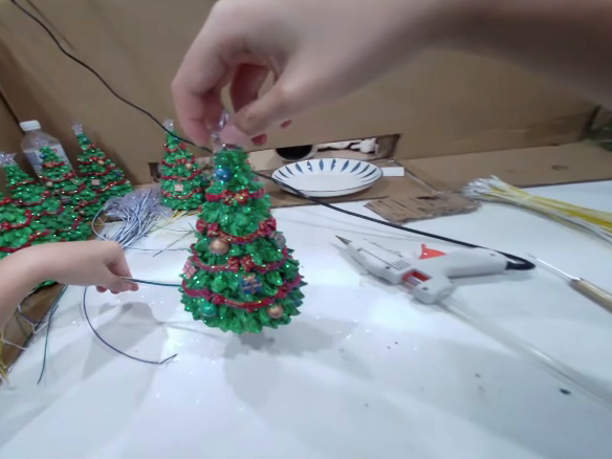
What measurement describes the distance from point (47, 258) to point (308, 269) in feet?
0.93

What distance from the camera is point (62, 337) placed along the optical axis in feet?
0.95

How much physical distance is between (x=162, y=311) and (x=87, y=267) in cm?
11.9

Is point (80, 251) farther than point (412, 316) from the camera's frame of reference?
No

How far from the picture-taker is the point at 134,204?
1.697ft

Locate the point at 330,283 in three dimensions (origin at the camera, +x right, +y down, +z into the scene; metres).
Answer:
(0.024, 0.077, 0.388)

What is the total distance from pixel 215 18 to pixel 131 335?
1.117 ft

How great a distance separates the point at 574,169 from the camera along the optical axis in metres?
0.64

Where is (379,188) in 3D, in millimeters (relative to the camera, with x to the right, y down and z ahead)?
(115, -92, 609)

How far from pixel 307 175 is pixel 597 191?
1.441 feet

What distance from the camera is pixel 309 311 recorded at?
13.69 inches

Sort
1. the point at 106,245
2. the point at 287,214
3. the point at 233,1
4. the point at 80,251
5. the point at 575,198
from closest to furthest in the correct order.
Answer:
1. the point at 233,1
2. the point at 80,251
3. the point at 106,245
4. the point at 287,214
5. the point at 575,198

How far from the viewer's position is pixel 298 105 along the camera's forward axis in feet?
0.45

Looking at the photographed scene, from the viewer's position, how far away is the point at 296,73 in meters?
0.13

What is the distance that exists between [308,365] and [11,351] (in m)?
0.29

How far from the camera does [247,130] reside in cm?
16.2

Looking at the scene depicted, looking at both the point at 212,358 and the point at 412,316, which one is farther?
the point at 412,316

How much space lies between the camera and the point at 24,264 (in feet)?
0.66

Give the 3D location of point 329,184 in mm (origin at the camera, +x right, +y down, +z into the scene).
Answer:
(38, -107, 618)

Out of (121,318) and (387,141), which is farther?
(387,141)

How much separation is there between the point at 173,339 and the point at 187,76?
0.970ft

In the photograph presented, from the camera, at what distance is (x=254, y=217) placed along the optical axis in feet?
0.68

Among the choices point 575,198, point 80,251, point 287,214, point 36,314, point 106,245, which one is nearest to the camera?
point 80,251
